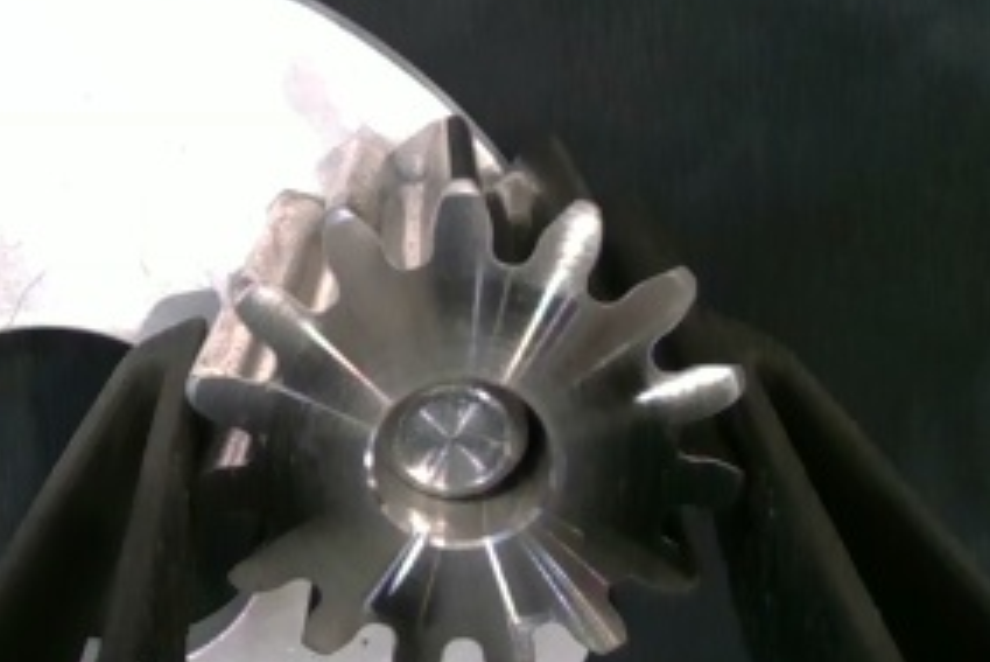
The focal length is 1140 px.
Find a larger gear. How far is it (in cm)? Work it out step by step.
Location: (467, 443)
Endpoints: (252, 288), (678, 582)
Size in pixels = √((678 − 252)² + (582 − 288)²) = 518 px
Real size ≈ 4.6 cm
Depth = focal length × real size / size in pixels = 1140 × 4.6 / 518 = 10.1 cm
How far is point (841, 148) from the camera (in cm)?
12.3
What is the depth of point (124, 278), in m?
0.13
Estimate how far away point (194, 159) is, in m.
0.12
